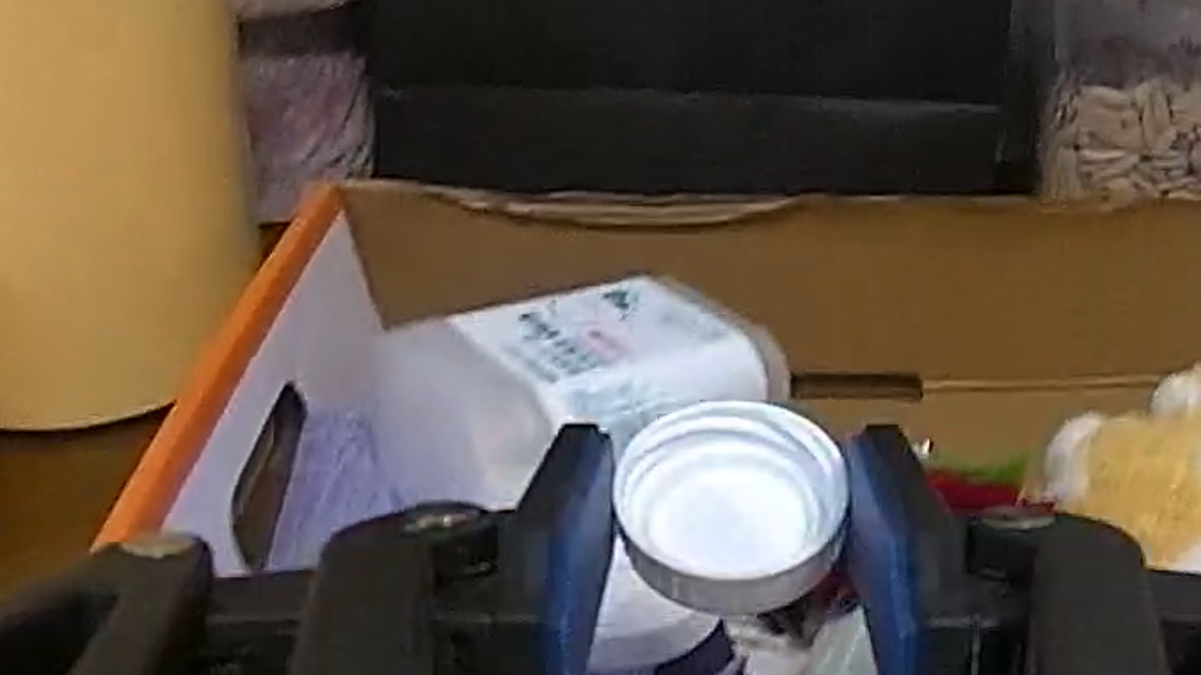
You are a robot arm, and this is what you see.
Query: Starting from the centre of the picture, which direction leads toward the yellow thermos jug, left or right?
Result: left
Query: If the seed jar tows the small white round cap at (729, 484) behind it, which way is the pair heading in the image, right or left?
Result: right
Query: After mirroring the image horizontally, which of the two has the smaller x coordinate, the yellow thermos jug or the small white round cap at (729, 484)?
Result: the small white round cap
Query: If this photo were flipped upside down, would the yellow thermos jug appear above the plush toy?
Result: no
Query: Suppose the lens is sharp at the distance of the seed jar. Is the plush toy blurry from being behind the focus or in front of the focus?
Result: in front of the focus
